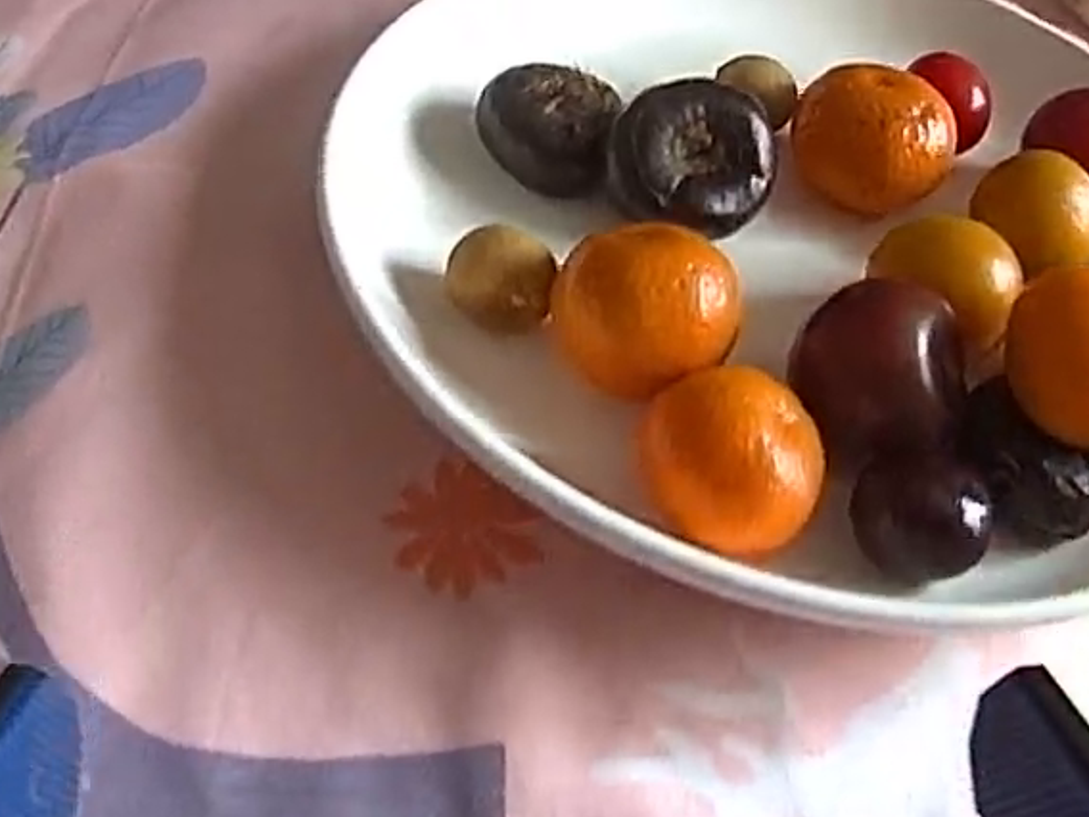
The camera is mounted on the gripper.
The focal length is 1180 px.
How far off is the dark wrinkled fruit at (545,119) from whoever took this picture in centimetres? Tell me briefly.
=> Along the camera's viewing axis, the dark wrinkled fruit at (545,119) is 29.8 cm out.
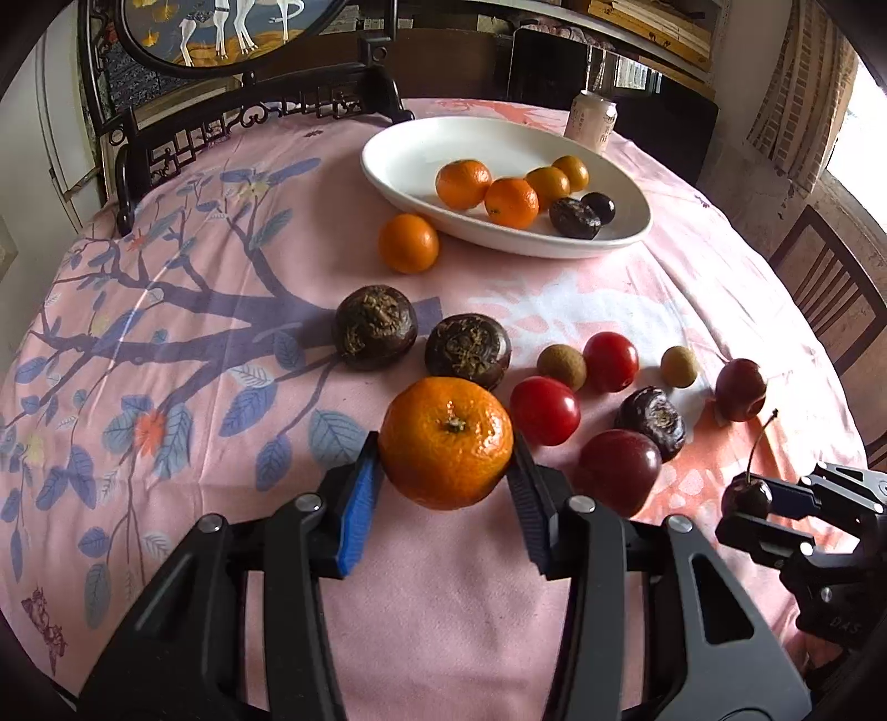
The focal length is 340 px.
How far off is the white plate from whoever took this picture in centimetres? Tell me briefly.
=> Along the camera's viewing axis, the white plate is 27.4 cm out.
